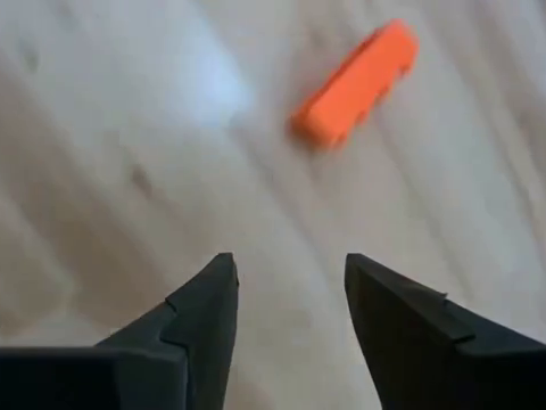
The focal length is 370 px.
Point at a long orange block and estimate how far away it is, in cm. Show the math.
Position in the image: (353, 85)
Edges: (303, 143), (409, 32)
Span in pixels = √((409 − 303)² + (143 − 32)²) = 153 px
Physical span ≈ 7.4 cm
Depth = focal length × physical span ÷ span in pixels = 370 × 7.4 ÷ 153 = 17.9 cm
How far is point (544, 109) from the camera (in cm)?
23.2
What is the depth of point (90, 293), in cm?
19.1
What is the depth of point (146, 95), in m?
0.185
